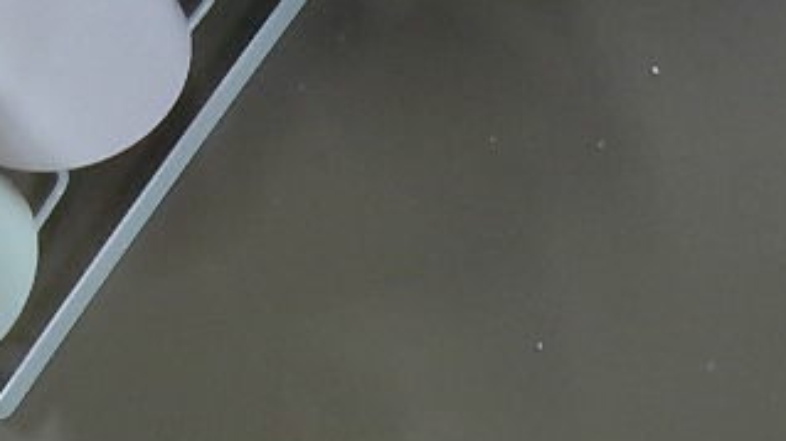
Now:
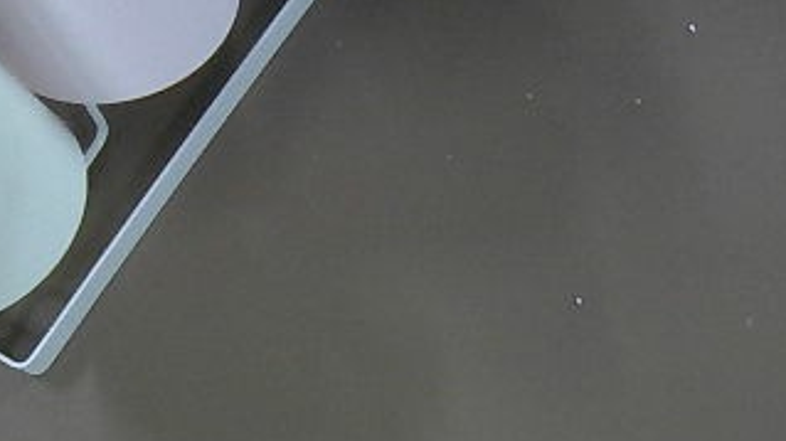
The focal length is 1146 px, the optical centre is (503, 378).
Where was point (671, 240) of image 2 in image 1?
[632, 284]
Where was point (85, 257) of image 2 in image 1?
[48, 303]
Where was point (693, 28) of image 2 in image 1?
[656, 69]
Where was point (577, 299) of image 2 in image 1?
[538, 344]
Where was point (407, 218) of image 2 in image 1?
[369, 262]
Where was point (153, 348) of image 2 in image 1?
[117, 394]
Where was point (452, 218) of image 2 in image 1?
[413, 262]
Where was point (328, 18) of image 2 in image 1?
[291, 60]
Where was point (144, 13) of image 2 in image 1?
[89, 85]
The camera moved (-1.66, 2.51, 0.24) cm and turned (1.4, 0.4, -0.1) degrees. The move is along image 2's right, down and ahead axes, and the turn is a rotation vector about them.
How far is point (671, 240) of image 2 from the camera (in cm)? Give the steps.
Match in image 1: (632, 284)
Lens distortion: small
With the camera's turn undone = (632, 284) rotated by (-1.4, -0.4, 0.1) degrees = (624, 312)
Parallax in y = 312 - 240 = 72 px
Pixels from centre = 312 - 378 = -66 px
Depth = (focal length * move down - pixels from centre * move ahead) / parallax = (1146 * 2.51 - (-66) * 0.24) / 72 = (2876.46 - (-15.84)) / 72 = 2892.3 / 72 = 40.2 cm
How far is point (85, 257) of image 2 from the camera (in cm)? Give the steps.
Match in image 1: (48, 303)
Lens distortion: small
With the camera's turn undone = (48, 303) rotated by (-1.4, -0.4, 0.1) degrees = (39, 330)
Parallax in y = 330 - 257 = 73 px
Pixels from centre = 330 - 378 = -48 px
Depth = (focal length * move down - pixels from centre * move ahead) / parallax = (1146 * 2.51 - (-48) * 0.24) / 73 = (2876.46 - (-11.52)) / 73 = 2887.98 / 73 = 39.6 cm
